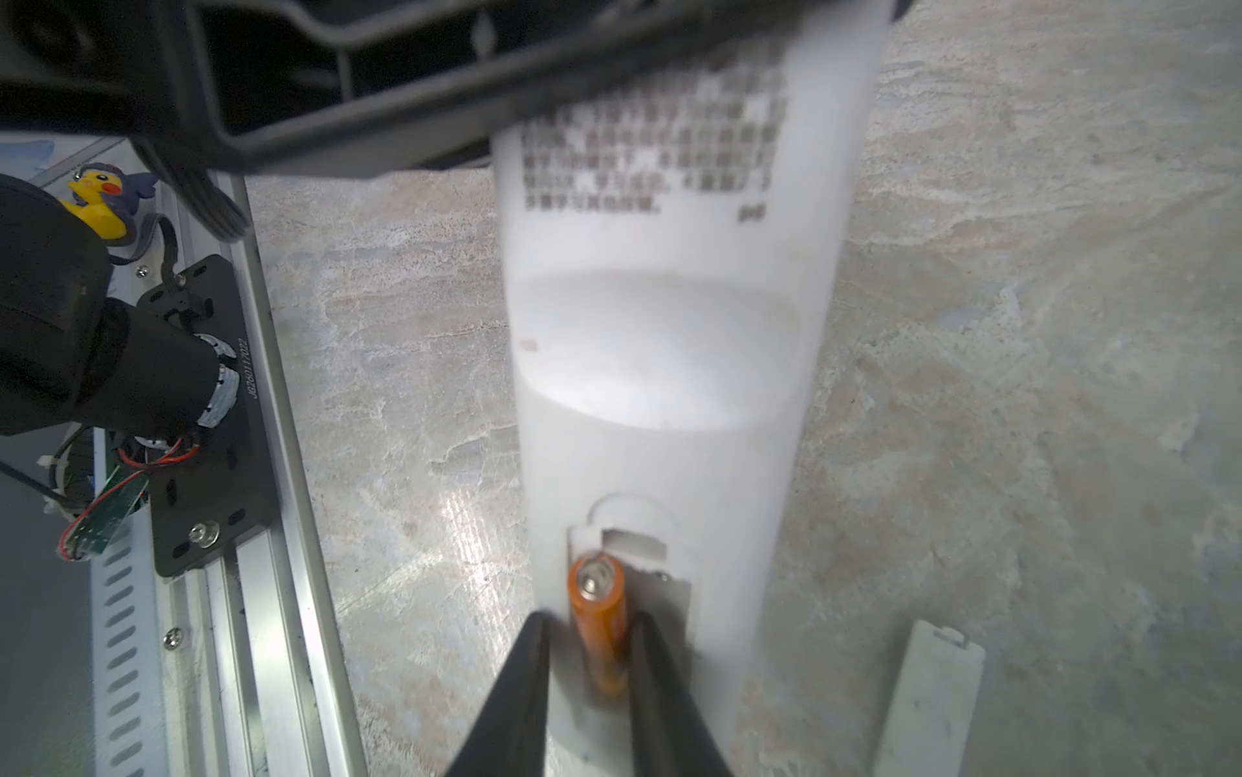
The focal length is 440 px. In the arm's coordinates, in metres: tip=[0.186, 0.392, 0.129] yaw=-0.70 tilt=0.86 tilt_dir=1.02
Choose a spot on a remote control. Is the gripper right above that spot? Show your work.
Remote control: pixel (658, 350)
Spot straight below the gripper: (582, 637)
Error right in the image ≈ 0.020 m
Error up in the image ≈ 0.040 m
Image right, in the arm's axes = (cos(yaw), sin(yaw)) = (cos(-0.70), sin(-0.70)) = (0.765, -0.644)
Image up, in the arm's axes = (-sin(yaw), cos(yaw)) = (0.644, 0.765)
Move = error right × image right + error up × image up = 0.020 × (0.765, -0.644) + 0.040 × (0.644, 0.765) = (0.041, 0.018) m
New position = tip + move = (0.186, 0.392) + (0.041, 0.018) = (0.227, 0.410) m
Distance to move = √(0.041² + 0.018²) = 0.045 m
Lined up (within 0.02 m)? 0.045 ≥ 0.02, so no
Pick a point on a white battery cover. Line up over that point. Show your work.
White battery cover: pixel (927, 700)
Spot straight below the gripper: (582, 637)
Error right in the image ≈ 0.114 m
Error up in the image ≈ -0.030 m
Image right, in the arm's axes = (cos(yaw), sin(yaw)) = (cos(-0.70), sin(-0.70)) = (0.765, -0.644)
Image up, in the arm's axes = (-sin(yaw), cos(yaw)) = (0.644, 0.765)
Move = error right × image right + error up × image up = 0.114 × (0.765, -0.644) + (-0.030) × (0.644, 0.765) = (0.068, -0.096) m
New position = tip + move = (0.186, 0.392) + (0.068, -0.096) = (0.254, 0.296) m
Distance to move = √(0.068² + (-0.096)²) = 0.118 m
Lined up before moving (within 0.02 m)? 0.118 ≥ 0.02, so no
